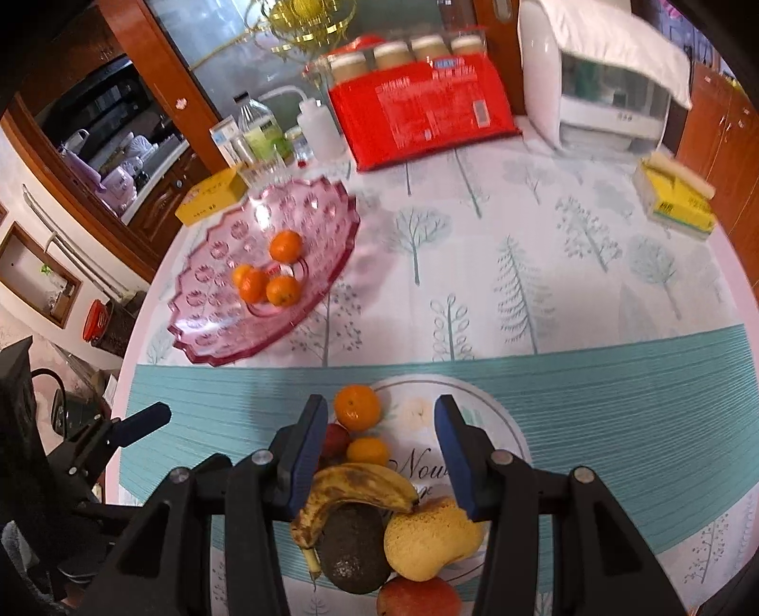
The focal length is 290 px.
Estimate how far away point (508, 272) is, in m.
0.286
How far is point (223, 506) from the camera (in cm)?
6.3
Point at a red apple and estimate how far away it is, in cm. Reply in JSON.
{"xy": [336, 439], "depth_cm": 22.8}
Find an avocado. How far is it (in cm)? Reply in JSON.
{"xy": [349, 548], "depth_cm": 16.9}
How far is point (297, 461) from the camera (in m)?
0.078
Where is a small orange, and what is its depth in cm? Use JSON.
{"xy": [356, 403], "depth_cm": 23.3}
